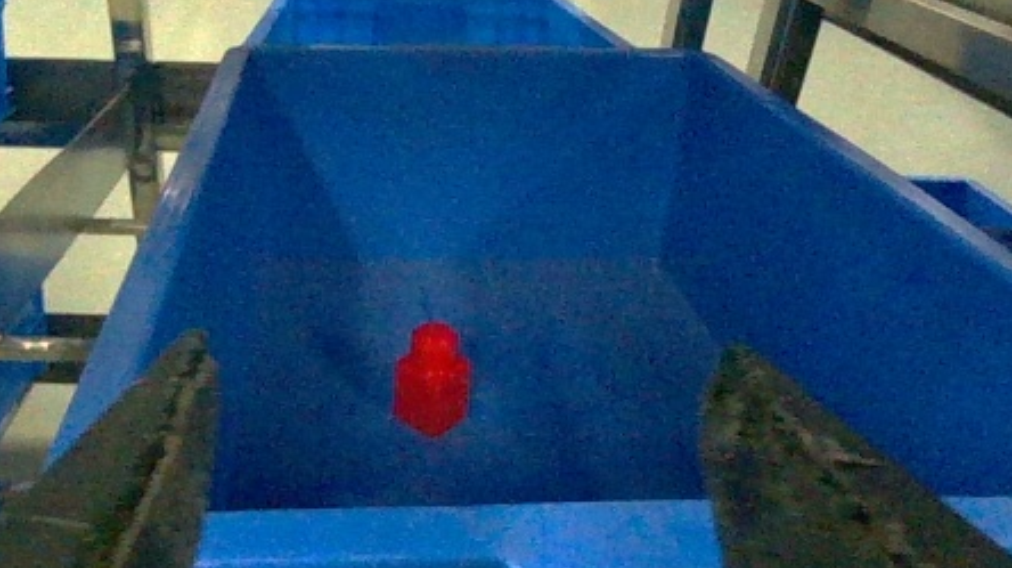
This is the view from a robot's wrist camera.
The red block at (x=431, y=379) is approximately 4 cm in width.
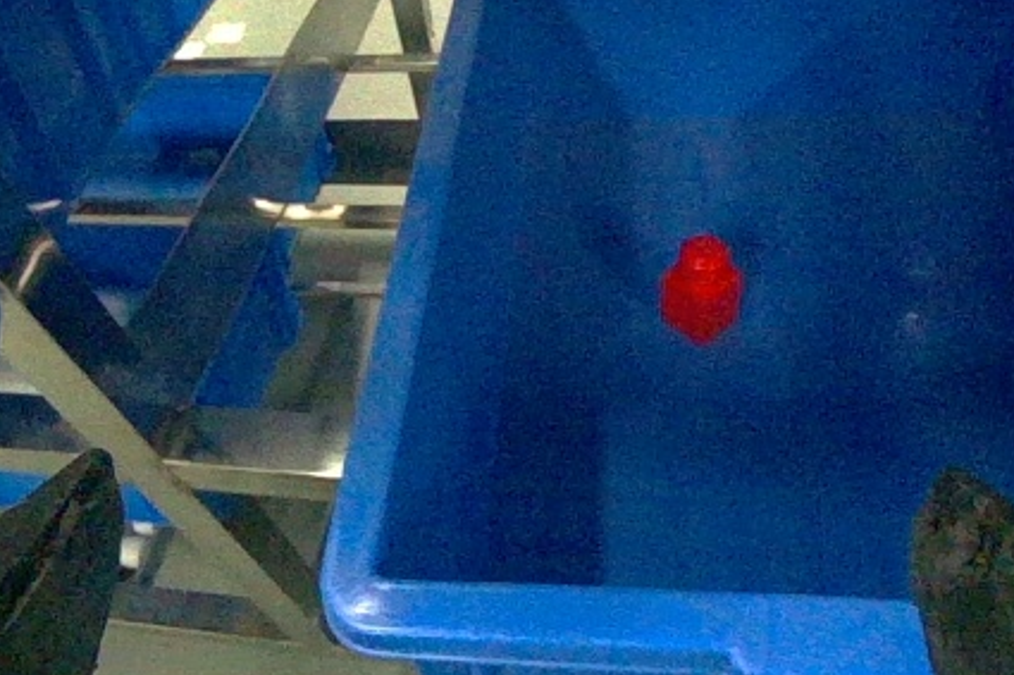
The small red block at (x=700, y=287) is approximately 4 cm in width.
